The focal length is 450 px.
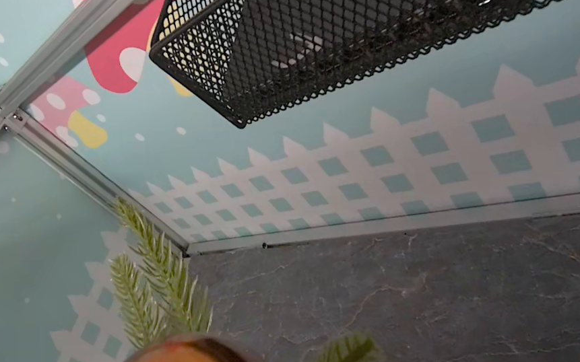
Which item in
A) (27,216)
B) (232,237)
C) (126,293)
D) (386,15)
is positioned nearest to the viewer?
(126,293)

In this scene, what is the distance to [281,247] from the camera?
2.322ft

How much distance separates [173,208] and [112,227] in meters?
0.123

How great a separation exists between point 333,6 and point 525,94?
30.6 cm

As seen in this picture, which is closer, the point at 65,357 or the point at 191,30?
the point at 191,30

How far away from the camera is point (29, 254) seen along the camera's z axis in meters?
0.668

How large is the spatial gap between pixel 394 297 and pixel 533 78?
252 millimetres

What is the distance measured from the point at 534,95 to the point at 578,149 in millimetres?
76

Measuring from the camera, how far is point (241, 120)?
0.977 feet

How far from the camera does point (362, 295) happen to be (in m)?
0.580

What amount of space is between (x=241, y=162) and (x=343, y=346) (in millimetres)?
516

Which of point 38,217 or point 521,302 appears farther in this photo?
point 38,217

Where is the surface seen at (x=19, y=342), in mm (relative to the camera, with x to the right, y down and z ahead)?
(-422, 237, 637)

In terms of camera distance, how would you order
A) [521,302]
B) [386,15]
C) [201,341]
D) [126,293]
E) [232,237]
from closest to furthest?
[201,341] < [126,293] < [386,15] < [521,302] < [232,237]

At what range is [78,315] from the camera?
28.31 inches

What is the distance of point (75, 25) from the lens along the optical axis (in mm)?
453

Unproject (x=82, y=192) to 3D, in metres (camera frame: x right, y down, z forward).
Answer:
(-0.377, 0.020, 0.760)

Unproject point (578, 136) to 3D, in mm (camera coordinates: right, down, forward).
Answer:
(257, -39, 481)

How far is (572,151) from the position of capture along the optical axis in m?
0.496

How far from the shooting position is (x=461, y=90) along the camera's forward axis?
470mm

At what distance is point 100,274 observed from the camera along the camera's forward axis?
765mm

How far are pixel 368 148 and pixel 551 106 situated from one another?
0.174 meters
